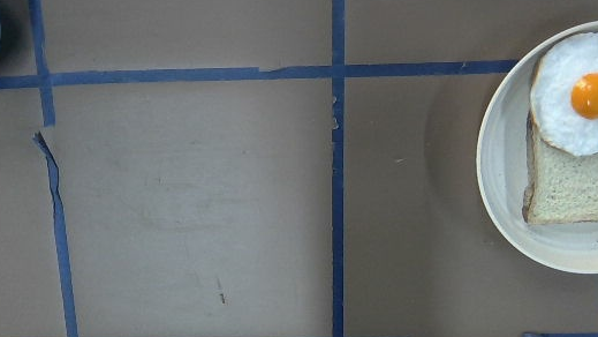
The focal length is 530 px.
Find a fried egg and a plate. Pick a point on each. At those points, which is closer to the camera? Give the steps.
Fried egg: pixel (589, 90), depth: about 40.4 cm
Plate: pixel (589, 247), depth: about 45.6 cm
Comparison: 40.4 < 45.6
Closer: fried egg
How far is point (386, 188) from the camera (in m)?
0.457
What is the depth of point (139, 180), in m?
0.461
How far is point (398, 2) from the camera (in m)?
0.425
